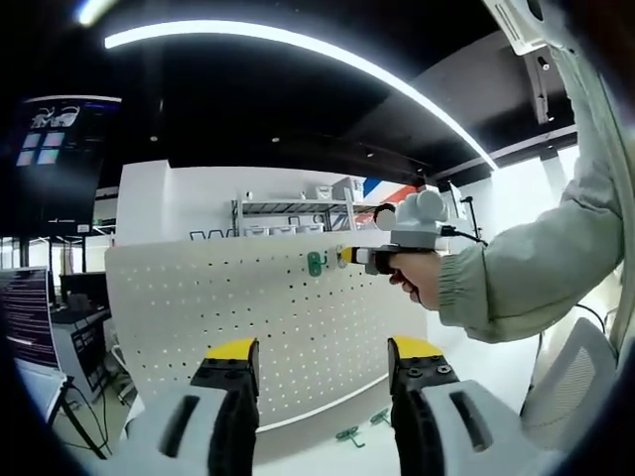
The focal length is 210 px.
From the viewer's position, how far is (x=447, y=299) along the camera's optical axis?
0.627 feet

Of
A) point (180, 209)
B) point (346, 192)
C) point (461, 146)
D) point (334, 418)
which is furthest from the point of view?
point (461, 146)

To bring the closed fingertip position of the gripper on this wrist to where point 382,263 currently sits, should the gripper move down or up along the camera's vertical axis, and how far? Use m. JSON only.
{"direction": "up", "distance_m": 0.022}

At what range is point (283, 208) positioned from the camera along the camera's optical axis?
2.786 metres

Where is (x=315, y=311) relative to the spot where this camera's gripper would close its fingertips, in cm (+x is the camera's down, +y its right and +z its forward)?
(7.4, -0.9, 23.8)

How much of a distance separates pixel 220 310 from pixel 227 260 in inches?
3.13

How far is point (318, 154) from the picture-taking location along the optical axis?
10.276 ft

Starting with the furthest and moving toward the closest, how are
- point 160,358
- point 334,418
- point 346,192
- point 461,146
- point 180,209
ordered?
point 461,146
point 346,192
point 180,209
point 334,418
point 160,358

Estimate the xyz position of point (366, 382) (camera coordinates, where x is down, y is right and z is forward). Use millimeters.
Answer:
(325, 105, 403)

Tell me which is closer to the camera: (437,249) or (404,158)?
(437,249)

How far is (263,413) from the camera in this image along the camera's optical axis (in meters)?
0.281

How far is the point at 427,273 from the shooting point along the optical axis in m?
0.223

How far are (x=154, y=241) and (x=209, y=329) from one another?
242.7 cm

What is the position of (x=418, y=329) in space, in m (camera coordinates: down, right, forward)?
(0.247, 0.274, 0.514)

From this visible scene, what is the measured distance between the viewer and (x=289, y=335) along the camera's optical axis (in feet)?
1.091

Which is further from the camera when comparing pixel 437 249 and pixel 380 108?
pixel 380 108

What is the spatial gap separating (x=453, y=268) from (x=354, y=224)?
2.721 m

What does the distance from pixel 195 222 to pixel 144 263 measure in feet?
8.448

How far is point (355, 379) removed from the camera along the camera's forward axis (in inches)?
15.29

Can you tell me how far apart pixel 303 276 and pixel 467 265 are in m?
0.260

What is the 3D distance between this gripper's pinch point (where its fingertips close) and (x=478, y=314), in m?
0.170

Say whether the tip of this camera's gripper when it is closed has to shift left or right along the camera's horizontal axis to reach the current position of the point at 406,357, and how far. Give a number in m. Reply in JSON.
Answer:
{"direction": "right", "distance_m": 0.043}

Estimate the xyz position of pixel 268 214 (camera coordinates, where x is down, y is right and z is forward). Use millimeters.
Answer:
(-395, -752, 2911)

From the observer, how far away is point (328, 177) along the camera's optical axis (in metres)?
3.486

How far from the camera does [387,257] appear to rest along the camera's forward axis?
0.269 meters

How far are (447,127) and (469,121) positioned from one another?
0.456 metres

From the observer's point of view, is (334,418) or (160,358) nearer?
(160,358)
